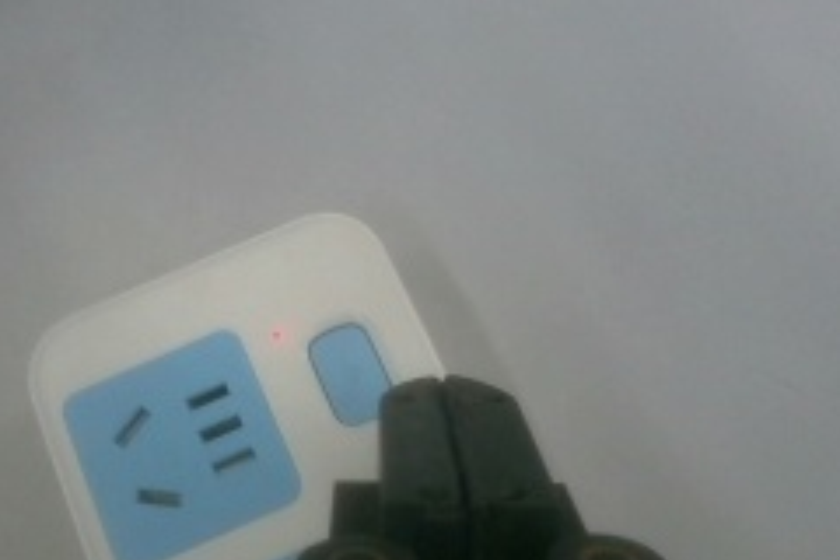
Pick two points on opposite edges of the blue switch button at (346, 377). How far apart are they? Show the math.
Real span ~ 1.2 cm
Opposite edges: (322, 390), (381, 360)
Span in the image = sqrt((381 - 322)**2 + (390 - 360)**2) = 66 px
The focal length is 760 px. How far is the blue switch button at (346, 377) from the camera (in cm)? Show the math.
Depth = focal length * real span / span in the image = 760 * 1.2 / 66 = 13.8 cm
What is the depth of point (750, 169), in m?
0.18
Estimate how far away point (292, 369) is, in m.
0.14
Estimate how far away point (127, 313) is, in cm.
14.1
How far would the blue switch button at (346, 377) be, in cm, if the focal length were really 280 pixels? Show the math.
Depth = focal length * real span / span in the image = 280 * 1.2 / 66 = 5.1 cm
